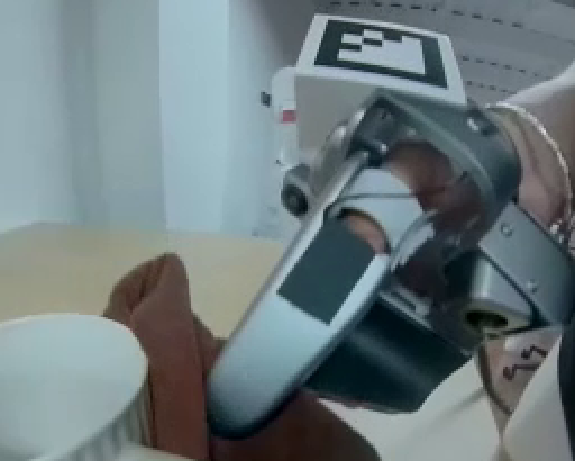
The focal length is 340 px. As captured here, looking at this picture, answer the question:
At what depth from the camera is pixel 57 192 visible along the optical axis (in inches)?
33.61

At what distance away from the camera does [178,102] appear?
1.032 metres

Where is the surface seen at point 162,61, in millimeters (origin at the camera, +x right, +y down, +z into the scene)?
(-330, -498, 939)

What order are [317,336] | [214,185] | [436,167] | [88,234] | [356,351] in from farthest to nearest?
[214,185], [88,234], [356,351], [436,167], [317,336]

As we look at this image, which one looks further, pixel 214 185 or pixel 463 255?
pixel 214 185

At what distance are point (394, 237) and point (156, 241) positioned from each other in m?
0.571

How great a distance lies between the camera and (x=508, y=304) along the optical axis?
12.0cm

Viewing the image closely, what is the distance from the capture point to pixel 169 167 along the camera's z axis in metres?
1.020

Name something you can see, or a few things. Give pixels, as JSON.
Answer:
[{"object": "mug", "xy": [21, 426]}]

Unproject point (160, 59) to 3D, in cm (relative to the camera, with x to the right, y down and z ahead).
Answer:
(-33.3, -50.1, 93.0)

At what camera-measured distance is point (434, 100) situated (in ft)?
0.405

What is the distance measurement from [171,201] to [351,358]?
0.999 metres

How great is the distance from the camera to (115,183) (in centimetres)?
102.2

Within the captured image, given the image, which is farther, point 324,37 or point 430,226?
point 324,37

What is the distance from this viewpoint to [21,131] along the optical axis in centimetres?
72.9

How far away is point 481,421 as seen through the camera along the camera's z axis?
220 mm

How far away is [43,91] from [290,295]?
3.357 feet

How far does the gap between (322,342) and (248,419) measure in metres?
0.033
